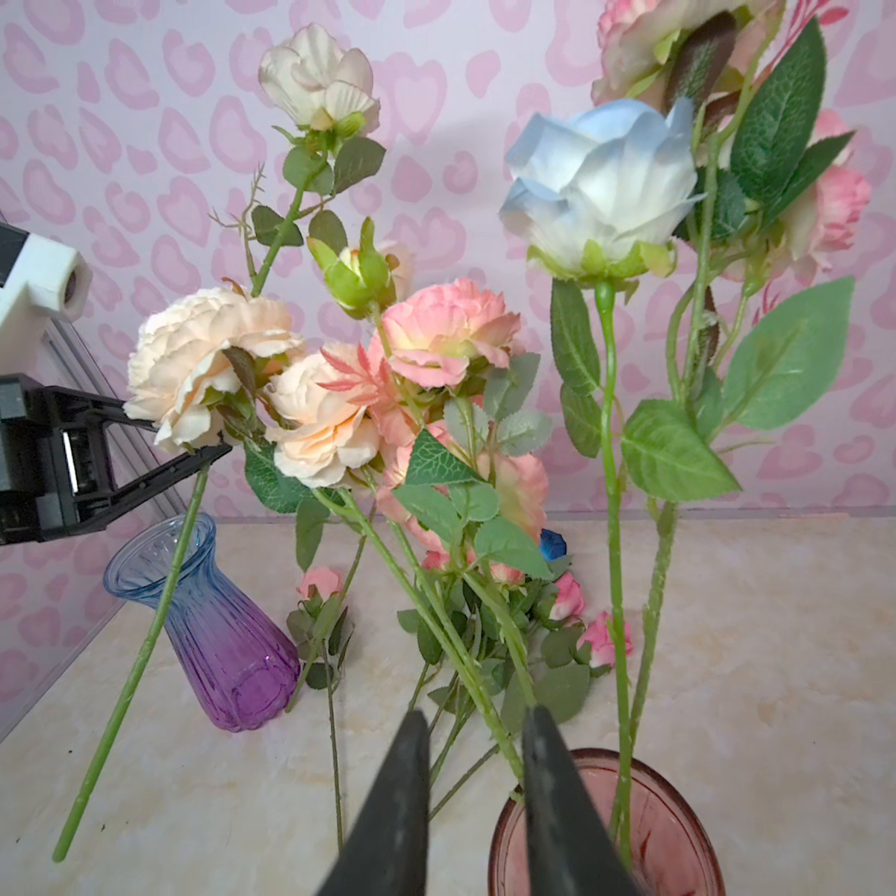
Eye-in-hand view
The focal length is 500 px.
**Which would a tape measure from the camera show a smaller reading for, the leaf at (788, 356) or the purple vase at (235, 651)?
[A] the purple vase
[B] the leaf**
[B]

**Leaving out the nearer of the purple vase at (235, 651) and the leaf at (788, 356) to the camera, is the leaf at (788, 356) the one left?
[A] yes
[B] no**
[B]

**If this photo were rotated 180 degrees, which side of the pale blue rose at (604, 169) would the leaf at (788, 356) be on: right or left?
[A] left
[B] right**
[A]

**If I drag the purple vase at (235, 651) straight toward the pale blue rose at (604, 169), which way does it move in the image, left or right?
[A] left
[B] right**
[B]

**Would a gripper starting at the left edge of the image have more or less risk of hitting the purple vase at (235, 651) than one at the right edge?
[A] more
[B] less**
[A]

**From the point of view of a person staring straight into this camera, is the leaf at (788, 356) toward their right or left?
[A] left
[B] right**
[A]

